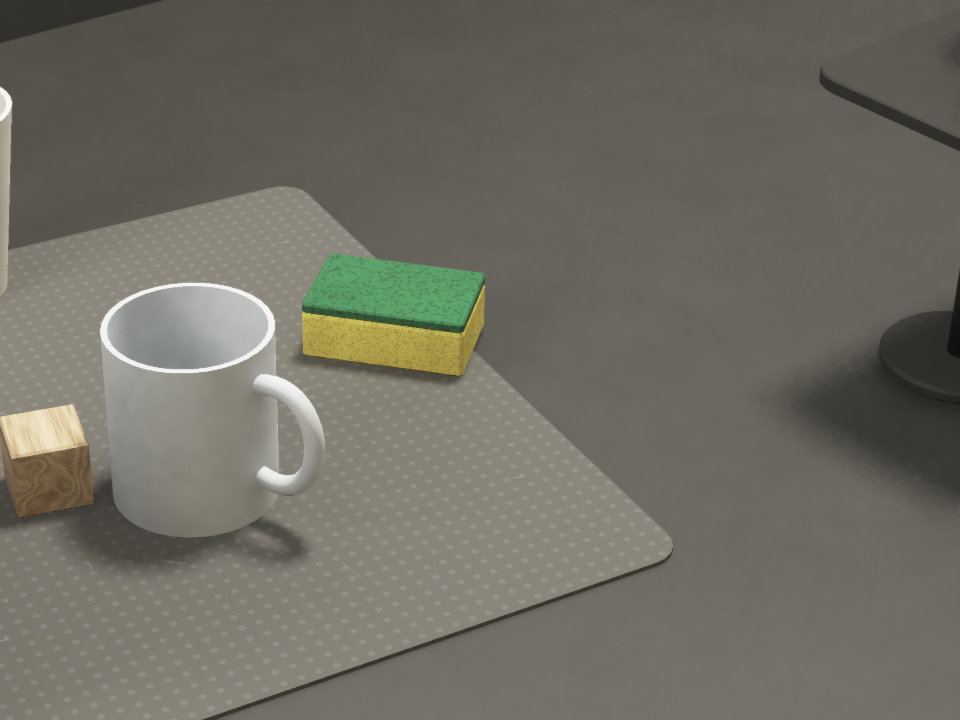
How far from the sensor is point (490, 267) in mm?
1335

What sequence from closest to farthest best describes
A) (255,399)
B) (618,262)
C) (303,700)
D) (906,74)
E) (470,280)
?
1. (303,700)
2. (255,399)
3. (906,74)
4. (470,280)
5. (618,262)

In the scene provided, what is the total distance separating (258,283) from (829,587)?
40.3 cm

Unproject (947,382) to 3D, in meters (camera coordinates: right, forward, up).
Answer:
(0.254, 1.224, -0.012)

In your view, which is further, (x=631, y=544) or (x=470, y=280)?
(x=470, y=280)

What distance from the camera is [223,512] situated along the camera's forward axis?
43.16 inches

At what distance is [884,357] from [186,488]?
0.41 metres

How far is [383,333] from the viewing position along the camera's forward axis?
122.1 cm

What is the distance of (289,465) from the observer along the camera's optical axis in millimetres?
1153

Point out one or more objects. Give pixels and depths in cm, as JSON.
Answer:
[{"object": "sponge", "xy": [393, 314], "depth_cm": 121.6}]

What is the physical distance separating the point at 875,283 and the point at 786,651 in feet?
1.16

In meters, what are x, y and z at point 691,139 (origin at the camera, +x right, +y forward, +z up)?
(0.139, 1.484, 0.145)

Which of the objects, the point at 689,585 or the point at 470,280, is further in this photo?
the point at 470,280

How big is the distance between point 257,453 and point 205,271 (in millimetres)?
250

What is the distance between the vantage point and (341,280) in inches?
49.02

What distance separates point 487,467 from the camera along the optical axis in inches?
45.50

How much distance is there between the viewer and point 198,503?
3.573 feet

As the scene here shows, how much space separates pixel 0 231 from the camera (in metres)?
1.26
